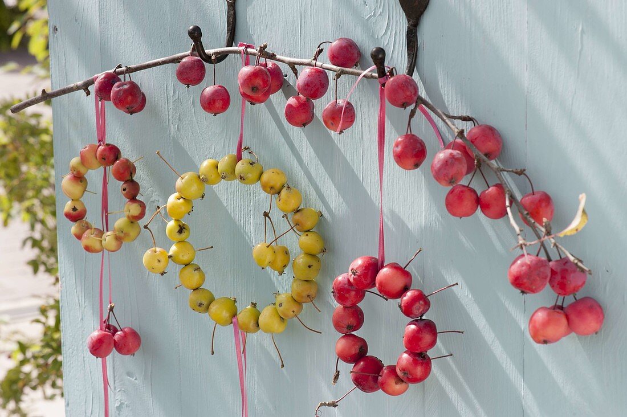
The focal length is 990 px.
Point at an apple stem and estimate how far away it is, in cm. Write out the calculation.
Pixel: (332, 403)
Endpoints: (314, 412), (356, 388)
Apparent size = sqrt((356 - 314)**2 + (412 - 388)**2) = 48 px
Physical size ~ 3.9 cm
Depth = focal length * physical size / apparent size = 990 * 3.9 / 48 = 80.4 cm
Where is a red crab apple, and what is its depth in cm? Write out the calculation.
Pixel: (548, 325)
Endpoints: (529, 328), (568, 322)
Apparent size = sqrt((568 - 529)**2 + (328 - 322)**2) = 39 px
Physical size ~ 2.7 cm
Depth = focal length * physical size / apparent size = 990 * 2.7 / 39 = 68.5 cm
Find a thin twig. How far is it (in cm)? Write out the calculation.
Pixel: (176, 61)
Endpoints: (11, 109), (374, 74)
Apparent size = sqrt((374 - 11)**2 + (109 - 74)**2) = 365 px
Physical size ~ 32.0 cm
Depth = focal length * physical size / apparent size = 990 * 32.0 / 365 = 86.8 cm
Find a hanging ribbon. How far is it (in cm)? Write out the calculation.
Pixel: (379, 150)
Endpoints: (370, 67), (383, 265)
Apparent size = sqrt((383 - 370)**2 + (265 - 67)**2) = 198 px
Physical size ~ 15.3 cm
Depth = focal length * physical size / apparent size = 990 * 15.3 / 198 = 76.5 cm
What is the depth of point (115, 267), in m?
0.987
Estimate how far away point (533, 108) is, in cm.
71.7
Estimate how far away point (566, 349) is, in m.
0.724
